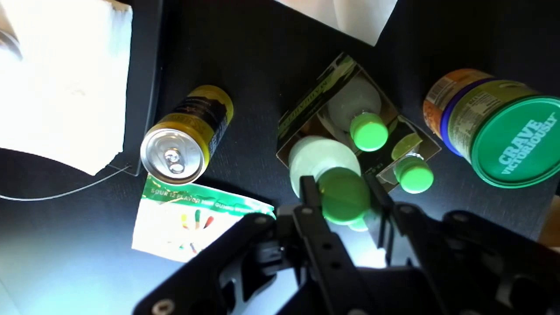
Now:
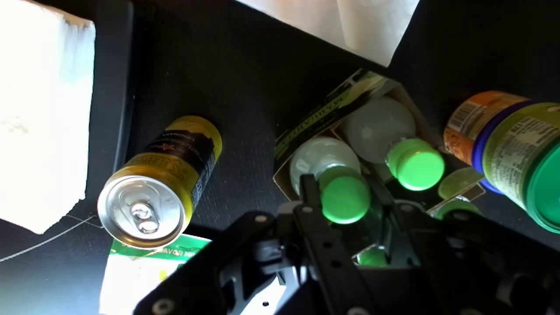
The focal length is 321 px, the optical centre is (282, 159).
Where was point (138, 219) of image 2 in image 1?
[170, 162]
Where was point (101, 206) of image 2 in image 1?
[143, 151]
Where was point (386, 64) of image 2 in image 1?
[373, 44]
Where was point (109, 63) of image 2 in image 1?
[143, 40]
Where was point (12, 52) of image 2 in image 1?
[74, 32]
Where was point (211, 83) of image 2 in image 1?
[224, 57]
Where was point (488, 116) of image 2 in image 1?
[456, 90]
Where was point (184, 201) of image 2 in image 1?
[203, 150]
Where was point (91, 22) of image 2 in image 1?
[129, 6]
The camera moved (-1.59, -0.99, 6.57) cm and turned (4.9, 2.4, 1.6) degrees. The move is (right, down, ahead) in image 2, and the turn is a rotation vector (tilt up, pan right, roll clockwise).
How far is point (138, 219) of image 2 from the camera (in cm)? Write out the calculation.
In image 1: (170, 162)
Lens distortion: small
Without the rotation = (170, 162) rotated by (-4.9, -2.4, -1.6) degrees = (155, 193)
Shift in y = 193 - 219 = -26 px
Pixels from centre = 193 - 159 = 34 px
Depth = (focal length × move down - pixels from centre × move ahead) / shift = (321 × (-0.99) - 34 × 6.57) / (-26) = (-317.79 - 223.38) / (-26) = -541.17 / (-26) = 20.8 cm
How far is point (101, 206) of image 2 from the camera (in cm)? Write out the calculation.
In image 1: (143, 151)
Lens distortion: small
Without the rotation = (143, 151) rotated by (-4.9, -2.4, -1.6) degrees = (127, 183)
Shift in x = 127 - 101 = 26 px
Pixels from centre = 127 - 282 = -155 px
Depth = (focal length × move right - pixels from centre × move ahead) / shift = (321 × (-1.59) - (-155) × 6.57) / 26 = (-510.39 - (-1018.35)) / 26 = 507.96 / 26 = 19.5 cm
